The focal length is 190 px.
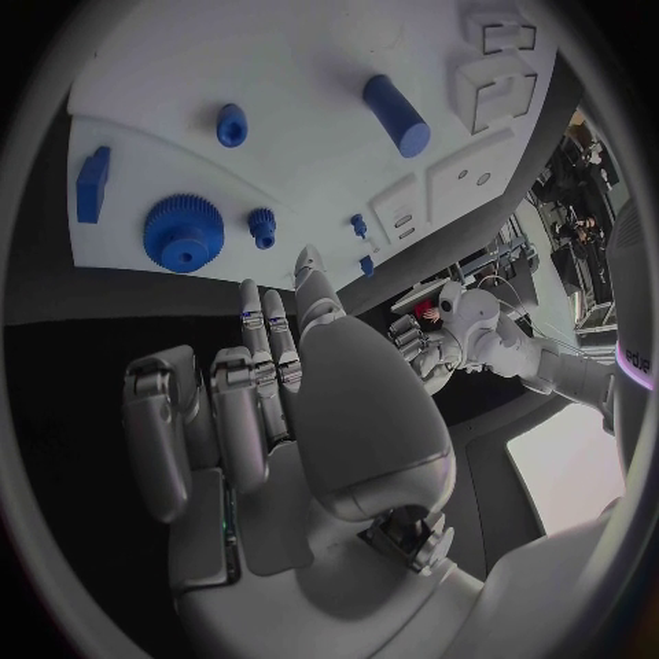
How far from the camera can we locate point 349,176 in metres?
0.125

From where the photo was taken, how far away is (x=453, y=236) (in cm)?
33.3

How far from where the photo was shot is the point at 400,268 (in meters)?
0.409

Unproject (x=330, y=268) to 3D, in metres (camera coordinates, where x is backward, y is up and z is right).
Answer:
(-0.272, 0.074, 0.009)

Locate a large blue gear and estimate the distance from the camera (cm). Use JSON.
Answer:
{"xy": [179, 234], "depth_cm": 9.2}

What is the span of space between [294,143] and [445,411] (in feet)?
11.133

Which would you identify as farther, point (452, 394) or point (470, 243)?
point (452, 394)

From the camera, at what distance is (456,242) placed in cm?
37.0

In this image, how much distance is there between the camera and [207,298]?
8.42 inches

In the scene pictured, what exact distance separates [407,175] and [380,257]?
163 millimetres

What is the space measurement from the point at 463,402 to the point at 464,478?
1.303m

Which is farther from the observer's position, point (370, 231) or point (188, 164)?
point (370, 231)

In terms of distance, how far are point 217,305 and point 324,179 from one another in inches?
8.26

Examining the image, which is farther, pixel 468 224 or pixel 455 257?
pixel 455 257

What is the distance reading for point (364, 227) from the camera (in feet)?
0.588

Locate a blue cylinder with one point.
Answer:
[396,113]

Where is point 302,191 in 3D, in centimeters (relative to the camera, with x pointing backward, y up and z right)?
(-12.1, 8.1, -1.6)

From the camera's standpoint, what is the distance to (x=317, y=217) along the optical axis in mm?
160

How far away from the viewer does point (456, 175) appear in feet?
0.460

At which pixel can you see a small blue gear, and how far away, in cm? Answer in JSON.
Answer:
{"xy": [262, 224], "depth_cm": 12.7}
